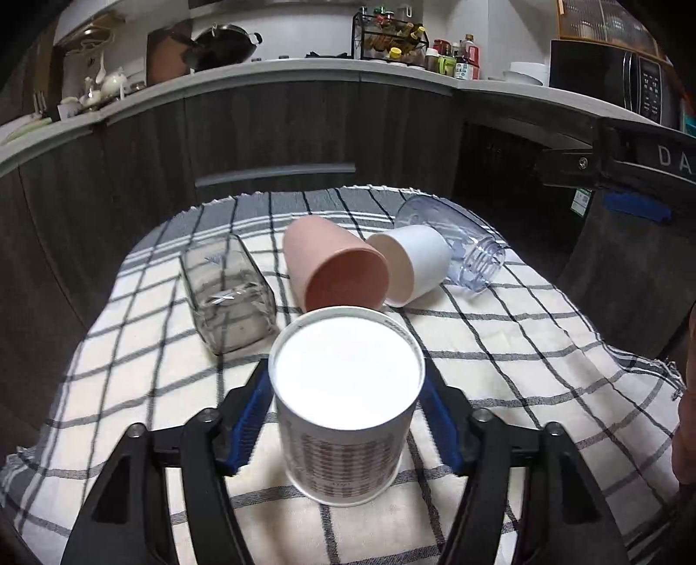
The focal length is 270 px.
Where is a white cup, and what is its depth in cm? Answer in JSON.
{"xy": [413, 264], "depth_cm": 20.3}
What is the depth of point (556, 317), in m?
0.23
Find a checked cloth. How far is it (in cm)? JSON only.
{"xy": [500, 348], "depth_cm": 20.4}
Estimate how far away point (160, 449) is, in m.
0.06
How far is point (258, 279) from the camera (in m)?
0.18
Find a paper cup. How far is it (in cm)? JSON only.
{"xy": [345, 409], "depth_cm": 7.2}
